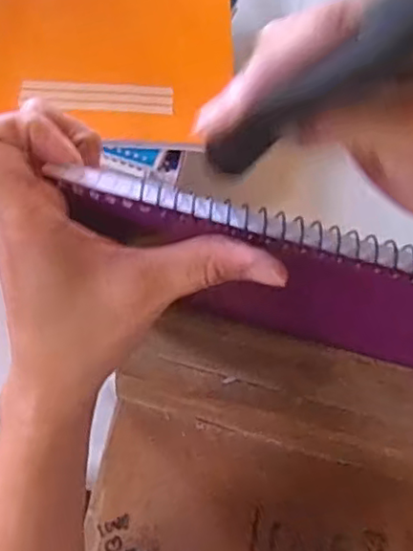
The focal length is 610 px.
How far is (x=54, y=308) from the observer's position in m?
0.225

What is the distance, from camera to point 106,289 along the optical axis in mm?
225

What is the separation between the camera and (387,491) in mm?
377

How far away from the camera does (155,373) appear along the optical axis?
34.9cm

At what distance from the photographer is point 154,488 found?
36.7 cm

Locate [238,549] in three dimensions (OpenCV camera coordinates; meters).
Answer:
(0.015, 0.144, 0.360)

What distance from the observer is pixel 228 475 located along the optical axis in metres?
0.372

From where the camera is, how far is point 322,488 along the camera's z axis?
374 mm

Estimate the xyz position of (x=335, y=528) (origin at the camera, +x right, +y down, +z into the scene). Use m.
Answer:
(0.068, 0.134, 0.369)

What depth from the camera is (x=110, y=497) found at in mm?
365

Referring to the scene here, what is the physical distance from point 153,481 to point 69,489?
0.370 feet

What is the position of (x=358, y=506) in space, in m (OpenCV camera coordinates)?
(0.082, 0.124, 0.373)

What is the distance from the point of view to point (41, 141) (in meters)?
0.214

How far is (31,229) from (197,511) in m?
0.215
